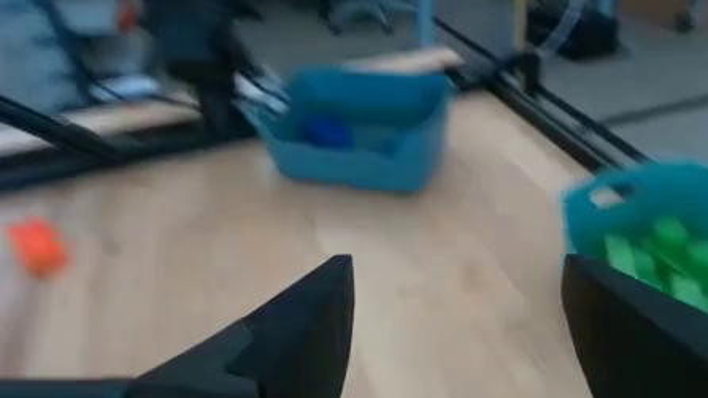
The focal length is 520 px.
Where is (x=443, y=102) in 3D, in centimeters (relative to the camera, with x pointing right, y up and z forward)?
(9.9, 10.6, 55.0)

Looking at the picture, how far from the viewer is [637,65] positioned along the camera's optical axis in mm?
2623

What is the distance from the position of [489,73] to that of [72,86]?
2523mm

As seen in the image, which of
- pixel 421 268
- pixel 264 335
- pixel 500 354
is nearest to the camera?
pixel 264 335

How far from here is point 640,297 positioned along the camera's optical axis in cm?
7.8

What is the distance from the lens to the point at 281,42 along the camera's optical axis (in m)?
3.426

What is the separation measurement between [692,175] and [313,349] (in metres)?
0.419

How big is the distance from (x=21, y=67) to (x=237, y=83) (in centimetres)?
292.7

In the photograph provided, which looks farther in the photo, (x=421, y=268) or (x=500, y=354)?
(x=421, y=268)

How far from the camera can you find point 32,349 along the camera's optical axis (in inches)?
16.37

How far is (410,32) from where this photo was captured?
3.369m

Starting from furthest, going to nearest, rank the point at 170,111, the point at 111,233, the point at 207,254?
the point at 170,111 > the point at 111,233 > the point at 207,254

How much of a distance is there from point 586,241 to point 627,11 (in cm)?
352.0

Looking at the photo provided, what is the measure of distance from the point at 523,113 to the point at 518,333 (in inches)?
13.55

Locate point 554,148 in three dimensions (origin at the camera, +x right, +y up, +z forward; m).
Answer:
(0.231, 0.058, 0.566)

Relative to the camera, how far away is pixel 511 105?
651mm

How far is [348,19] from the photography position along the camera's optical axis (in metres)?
3.649

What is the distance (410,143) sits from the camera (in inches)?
18.72

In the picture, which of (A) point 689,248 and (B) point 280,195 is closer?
(A) point 689,248

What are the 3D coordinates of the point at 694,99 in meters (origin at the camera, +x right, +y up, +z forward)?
(1.627, 0.478, 2.270)

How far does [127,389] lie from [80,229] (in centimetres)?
56.1

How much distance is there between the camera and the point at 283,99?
23.43 inches

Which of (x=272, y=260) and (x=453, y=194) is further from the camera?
(x=453, y=194)
